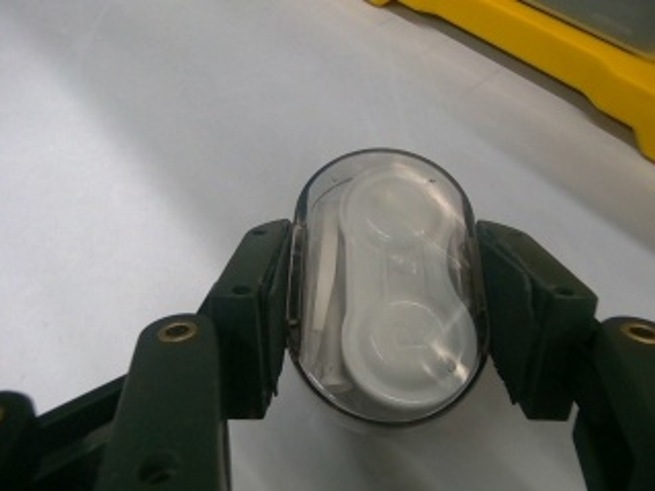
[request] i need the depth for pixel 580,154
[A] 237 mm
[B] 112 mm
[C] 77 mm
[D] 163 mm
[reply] D
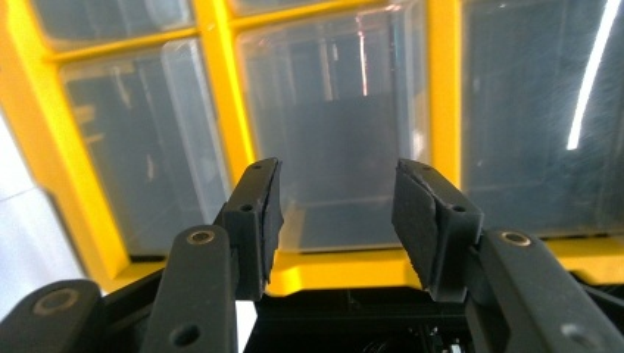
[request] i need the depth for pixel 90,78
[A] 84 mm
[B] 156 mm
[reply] B
